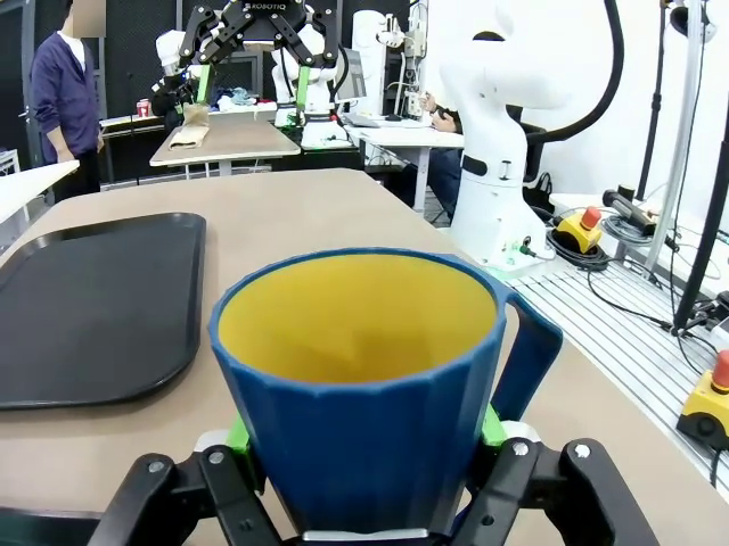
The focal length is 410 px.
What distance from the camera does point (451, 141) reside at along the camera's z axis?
1.89 m

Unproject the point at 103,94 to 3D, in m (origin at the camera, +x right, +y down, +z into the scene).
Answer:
(-2.845, -2.035, 3.563)

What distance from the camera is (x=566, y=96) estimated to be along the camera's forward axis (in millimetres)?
540

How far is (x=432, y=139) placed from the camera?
1.86 metres

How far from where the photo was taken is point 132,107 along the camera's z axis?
376.7cm

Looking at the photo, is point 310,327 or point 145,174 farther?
point 145,174

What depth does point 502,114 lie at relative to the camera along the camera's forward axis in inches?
25.13

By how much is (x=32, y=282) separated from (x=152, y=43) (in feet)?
14.78

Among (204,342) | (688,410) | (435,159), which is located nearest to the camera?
(204,342)

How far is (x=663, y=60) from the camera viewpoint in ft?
3.28

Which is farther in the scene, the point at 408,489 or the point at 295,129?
the point at 295,129

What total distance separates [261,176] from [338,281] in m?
0.64

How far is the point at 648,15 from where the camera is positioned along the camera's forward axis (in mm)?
1644

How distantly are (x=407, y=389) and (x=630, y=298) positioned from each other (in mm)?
760

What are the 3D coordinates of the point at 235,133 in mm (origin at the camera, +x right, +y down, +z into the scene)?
(-660, -760, 1975)

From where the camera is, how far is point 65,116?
1385mm

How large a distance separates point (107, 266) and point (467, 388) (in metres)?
0.42

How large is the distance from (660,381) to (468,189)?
0.44 m

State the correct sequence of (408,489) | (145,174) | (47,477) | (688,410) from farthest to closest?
(145,174) → (688,410) → (47,477) → (408,489)

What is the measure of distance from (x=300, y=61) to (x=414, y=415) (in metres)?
0.36

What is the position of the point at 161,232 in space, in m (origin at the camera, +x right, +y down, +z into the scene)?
(-0.248, -0.059, 0.465)

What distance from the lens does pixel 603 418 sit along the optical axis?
0.23 meters
